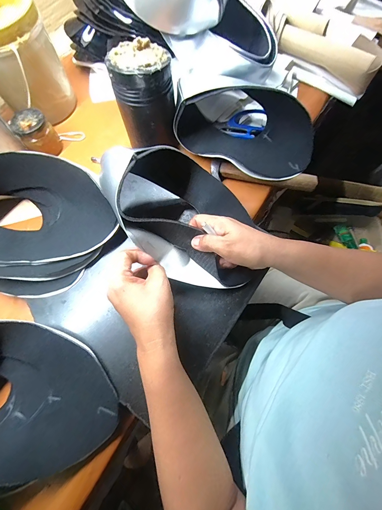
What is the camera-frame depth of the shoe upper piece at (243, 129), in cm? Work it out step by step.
Opposite edges: (173, 124), (312, 124)
Physical size across the view ≈ 23.7 cm
Size in the image = 312 - 173 = 139 px
Focal length ≈ 250 px
Depth = focal length * physical size / size in the image = 250 * 23.7 / 139 = 42.6 cm
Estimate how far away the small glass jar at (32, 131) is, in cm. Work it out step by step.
Opposite edges: (21, 111), (57, 156)
Physical size across the view ≈ 10.8 cm
Size in the image = sqrt((57 - 21)^2 + (156 - 111)^2) = 58 px
Depth = focal length * physical size / size in the image = 250 * 10.8 / 58 = 46.6 cm
